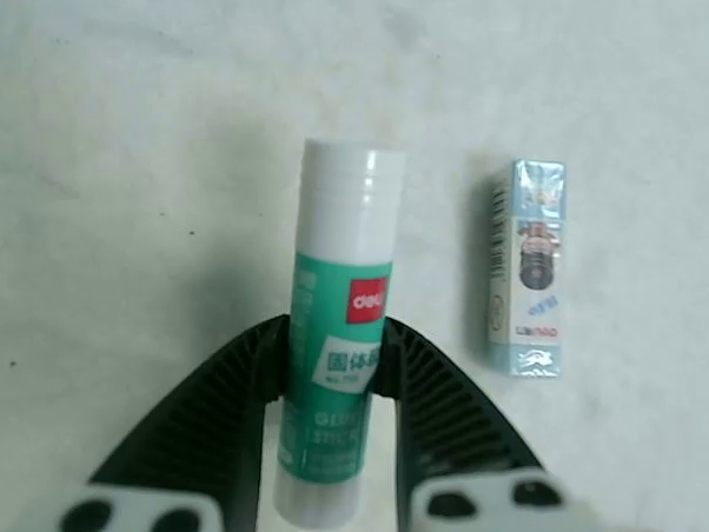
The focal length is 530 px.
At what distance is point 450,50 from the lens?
0.540 feet

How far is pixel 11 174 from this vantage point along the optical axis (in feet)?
0.484

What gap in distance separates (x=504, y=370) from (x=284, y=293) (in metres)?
0.064

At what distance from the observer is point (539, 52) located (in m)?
0.167

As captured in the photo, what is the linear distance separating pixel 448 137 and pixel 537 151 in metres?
0.029

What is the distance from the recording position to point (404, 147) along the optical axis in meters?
0.159

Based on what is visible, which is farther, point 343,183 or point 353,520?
point 353,520

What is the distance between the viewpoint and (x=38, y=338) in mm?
143

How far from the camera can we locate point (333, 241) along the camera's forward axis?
0.109m

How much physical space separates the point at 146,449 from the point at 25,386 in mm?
73

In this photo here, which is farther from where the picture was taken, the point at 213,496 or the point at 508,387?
the point at 508,387

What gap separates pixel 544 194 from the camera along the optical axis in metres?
0.147

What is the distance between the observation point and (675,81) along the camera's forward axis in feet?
0.561

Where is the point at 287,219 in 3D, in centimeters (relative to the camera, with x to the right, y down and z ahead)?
(-1.9, -1.3, 15.4)

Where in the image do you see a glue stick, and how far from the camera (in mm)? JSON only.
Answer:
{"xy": [343, 276], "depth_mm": 109}

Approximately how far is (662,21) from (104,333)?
0.198m

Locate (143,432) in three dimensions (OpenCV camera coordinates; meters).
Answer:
(-0.036, 0.029, 0.093)

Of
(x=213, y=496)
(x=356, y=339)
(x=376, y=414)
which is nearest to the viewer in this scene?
(x=213, y=496)
